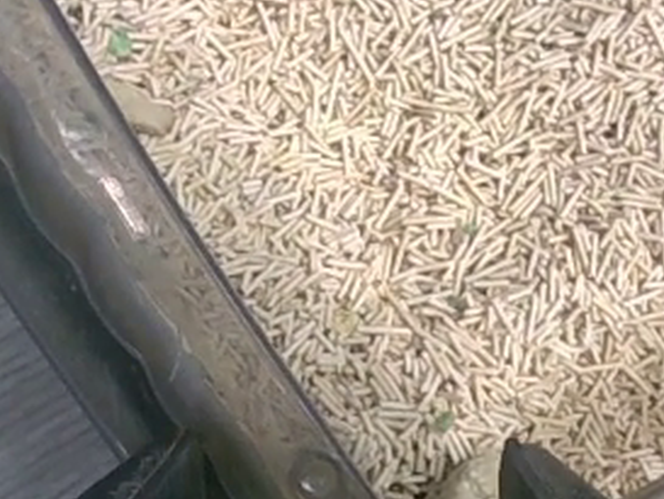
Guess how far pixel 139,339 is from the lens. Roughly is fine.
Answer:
Around 5 in.
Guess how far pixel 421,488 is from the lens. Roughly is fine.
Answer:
Around 7 in.
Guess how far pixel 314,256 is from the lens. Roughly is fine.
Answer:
Around 8 in.
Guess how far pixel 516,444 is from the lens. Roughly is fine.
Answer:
Around 5 in.
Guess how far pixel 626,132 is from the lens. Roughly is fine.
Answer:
Around 8 in.
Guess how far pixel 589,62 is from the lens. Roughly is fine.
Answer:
Around 8 in.
